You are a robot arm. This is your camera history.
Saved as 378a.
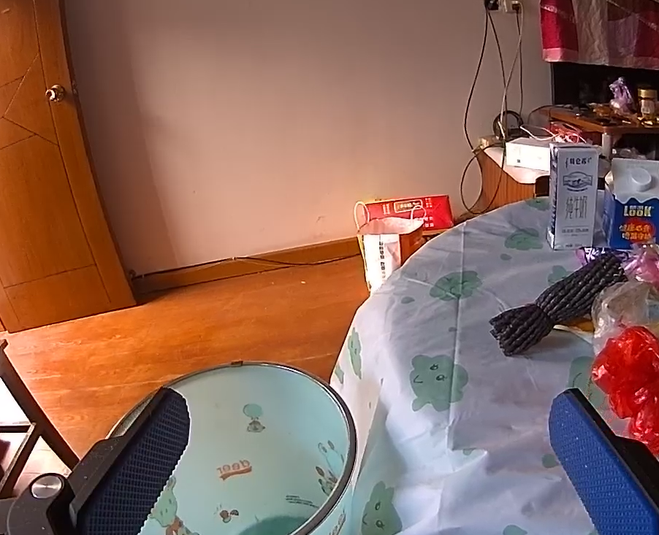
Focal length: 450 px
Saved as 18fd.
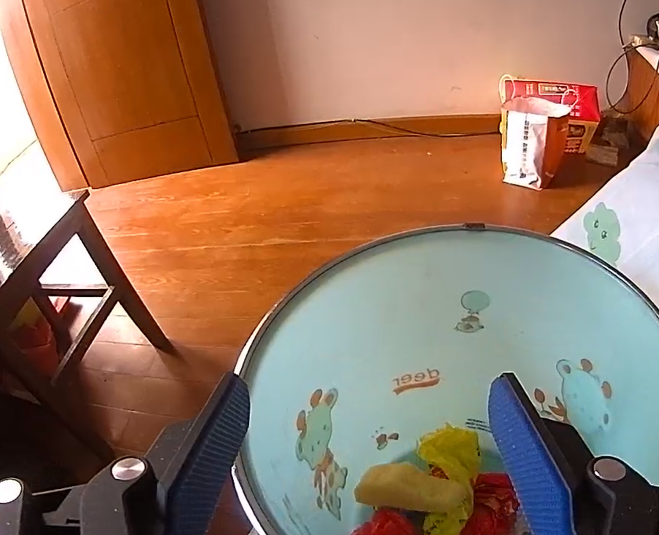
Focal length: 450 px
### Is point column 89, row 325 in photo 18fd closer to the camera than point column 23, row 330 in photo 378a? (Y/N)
Y.

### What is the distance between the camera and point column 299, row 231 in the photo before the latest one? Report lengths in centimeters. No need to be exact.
193 cm.

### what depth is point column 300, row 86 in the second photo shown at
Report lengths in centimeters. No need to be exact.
166 cm.

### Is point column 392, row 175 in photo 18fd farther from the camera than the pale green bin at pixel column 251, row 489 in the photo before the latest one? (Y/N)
Y.

